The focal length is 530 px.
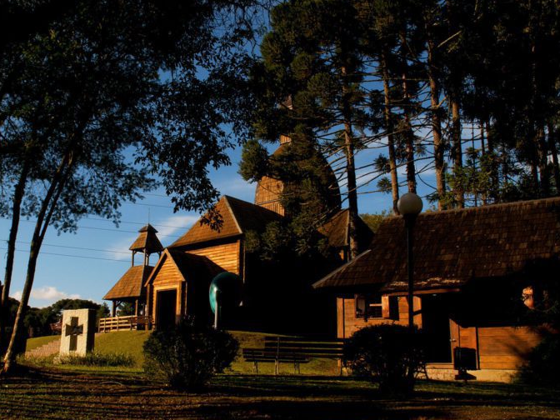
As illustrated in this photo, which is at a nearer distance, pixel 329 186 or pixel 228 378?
pixel 228 378

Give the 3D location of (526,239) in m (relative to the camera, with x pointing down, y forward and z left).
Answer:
(0.98, 18.52, -8.03)

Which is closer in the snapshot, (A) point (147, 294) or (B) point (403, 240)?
(B) point (403, 240)

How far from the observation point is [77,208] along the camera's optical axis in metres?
14.2

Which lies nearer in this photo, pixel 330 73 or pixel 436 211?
pixel 436 211

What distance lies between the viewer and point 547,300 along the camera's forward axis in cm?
862

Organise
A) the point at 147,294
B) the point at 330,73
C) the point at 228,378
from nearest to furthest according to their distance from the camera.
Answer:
the point at 228,378
the point at 330,73
the point at 147,294

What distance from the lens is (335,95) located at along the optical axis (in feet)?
83.4

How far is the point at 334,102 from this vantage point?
25.5 m

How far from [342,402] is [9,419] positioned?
588 centimetres

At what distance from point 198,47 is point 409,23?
14.4 m

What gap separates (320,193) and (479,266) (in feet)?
31.2

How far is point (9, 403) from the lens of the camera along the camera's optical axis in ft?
29.2

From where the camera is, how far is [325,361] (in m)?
21.8

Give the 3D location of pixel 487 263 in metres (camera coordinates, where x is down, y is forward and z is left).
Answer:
(1.75, 18.16, -6.70)

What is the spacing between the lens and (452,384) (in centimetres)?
1440

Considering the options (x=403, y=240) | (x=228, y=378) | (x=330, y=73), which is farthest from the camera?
(x=330, y=73)

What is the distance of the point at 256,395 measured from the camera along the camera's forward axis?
36.0 ft

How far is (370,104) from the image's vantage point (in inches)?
1003

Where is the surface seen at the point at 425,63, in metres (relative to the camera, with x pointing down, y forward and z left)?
(-6.74, 25.49, -6.61)

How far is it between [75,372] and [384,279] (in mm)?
11161

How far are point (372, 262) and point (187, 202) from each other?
429 inches

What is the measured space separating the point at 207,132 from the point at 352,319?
1267 cm
